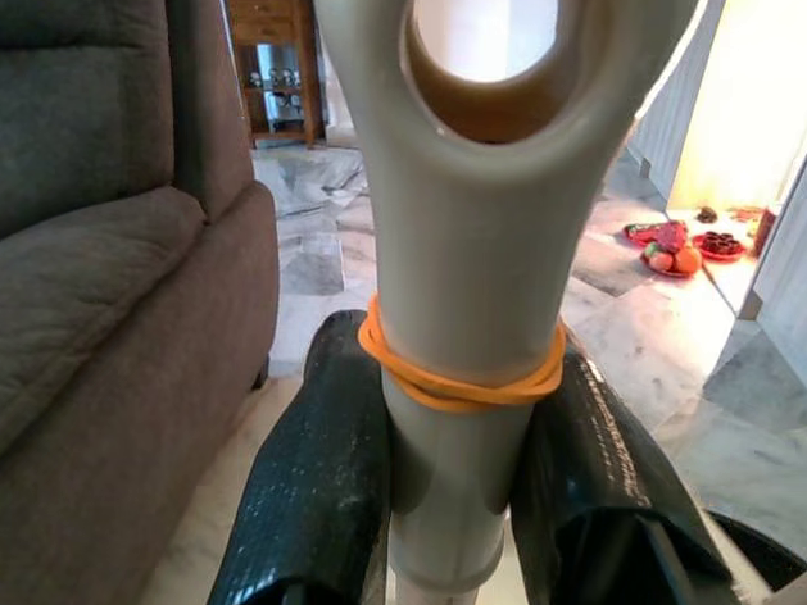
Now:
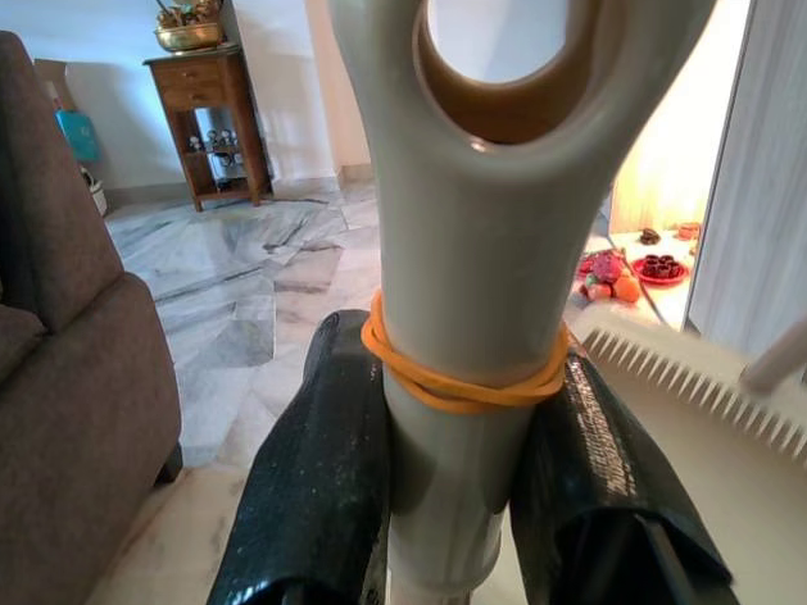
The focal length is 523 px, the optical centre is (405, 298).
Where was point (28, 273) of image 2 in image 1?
[189, 165]
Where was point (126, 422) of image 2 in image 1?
[253, 318]
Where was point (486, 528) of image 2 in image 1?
on the gripper
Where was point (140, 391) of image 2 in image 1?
[264, 292]
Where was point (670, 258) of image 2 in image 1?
[730, 236]
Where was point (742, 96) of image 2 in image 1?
out of view
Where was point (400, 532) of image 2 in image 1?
on the gripper
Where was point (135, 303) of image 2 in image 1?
[263, 209]
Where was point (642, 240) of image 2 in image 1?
[699, 218]
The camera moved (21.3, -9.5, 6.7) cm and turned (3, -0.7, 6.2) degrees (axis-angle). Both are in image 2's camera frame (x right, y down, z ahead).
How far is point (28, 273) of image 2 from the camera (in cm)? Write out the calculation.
In image 1: (189, 165)
Lens distortion: small
Corrected for the turn = (189, 165) rotated by (-3, 0.7, -6.2) degrees = (187, 218)
Disparity in x = 187 - 28 = 159 px
Pixels from centre = 187 - 405 = -218 px
Depth = (focal length * move right - pixels from centre * move ahead) / disparity = (523 * 21.3 - (-218) * 6.7) / 159 = (11139.9 - (-1460.6)) / 159 = 12600.5 / 159 = 79.2 cm
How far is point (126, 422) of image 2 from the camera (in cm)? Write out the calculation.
In image 1: (253, 318)
Lens distortion: small
Corrected for the turn = (253, 318) rotated by (-3, 0.7, -6.2) degrees = (264, 361)
Disparity in x = 264 - 126 = 138 px
Pixels from centre = 264 - 405 = -141 px
Depth = (focal length * move right - pixels from centre * move ahead) / disparity = (523 * 21.3 - (-141) * 6.7) / 138 = (11139.9 - (-944.7)) / 138 = 12084.6 / 138 = 87.6 cm
